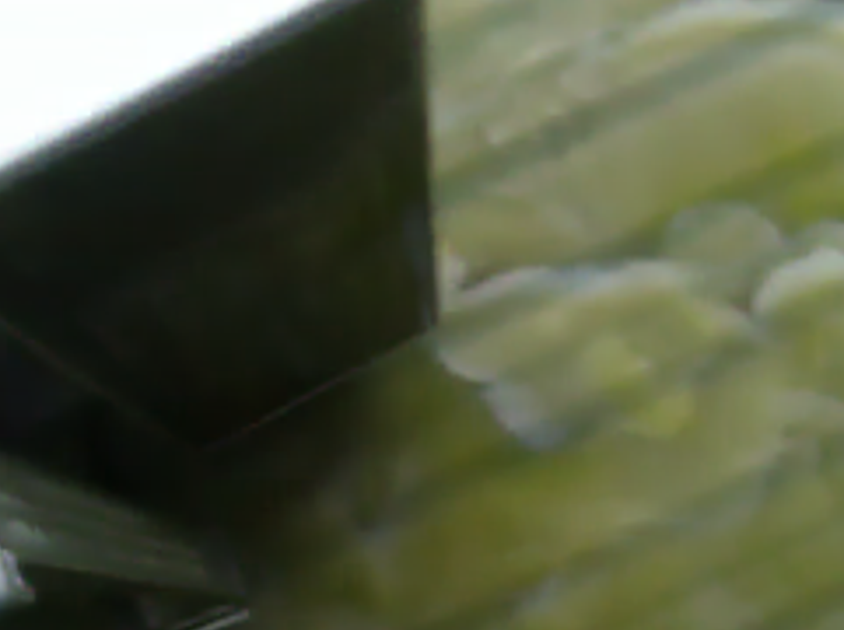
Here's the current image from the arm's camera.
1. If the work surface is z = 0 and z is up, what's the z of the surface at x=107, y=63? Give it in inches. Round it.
11 inches
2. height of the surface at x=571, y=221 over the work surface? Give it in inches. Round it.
0 inches
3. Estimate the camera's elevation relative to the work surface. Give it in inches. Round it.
18 inches
